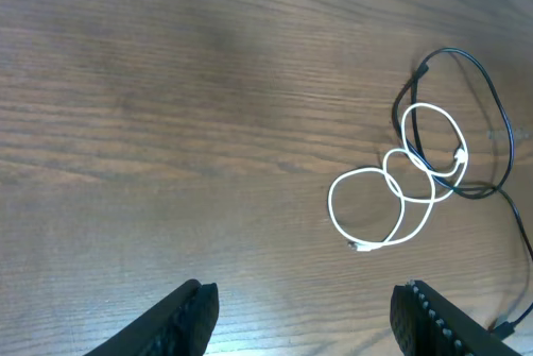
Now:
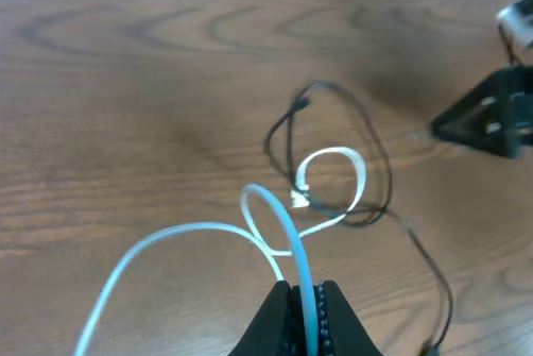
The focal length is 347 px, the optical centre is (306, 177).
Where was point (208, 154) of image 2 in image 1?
[288, 111]
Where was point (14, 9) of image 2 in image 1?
out of view
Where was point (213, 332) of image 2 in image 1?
[267, 297]
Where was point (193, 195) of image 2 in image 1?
[267, 152]
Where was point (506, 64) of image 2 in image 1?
out of view
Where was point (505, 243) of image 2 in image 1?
out of view
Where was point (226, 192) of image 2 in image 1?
[300, 156]
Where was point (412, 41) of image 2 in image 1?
[512, 29]
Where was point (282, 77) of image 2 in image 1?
[375, 41]
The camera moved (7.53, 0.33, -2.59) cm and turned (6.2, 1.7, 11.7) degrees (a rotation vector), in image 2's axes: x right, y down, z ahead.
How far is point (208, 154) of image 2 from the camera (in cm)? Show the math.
Same point in image 1: (288, 111)
Lens distortion: small
Without the rotation = (288, 111) rotated by (-6.2, -1.7, -11.7) degrees = (269, 155)
Parallax in x = 269 - 208 = 61 px
Pixels from centre = 269 - 306 = -37 px
Depth = (focal length · move right - pixels from centre · move ahead) / parallax = (347 · 7.53 - (-37) · (-2.59)) / 61 = (2612.91 - 95.83) / 61 = 2517.08 / 61 = 41.3 cm
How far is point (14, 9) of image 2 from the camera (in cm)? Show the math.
Same point in image 1: out of view, so can't triangulate
Depth ≈ 39.3 cm
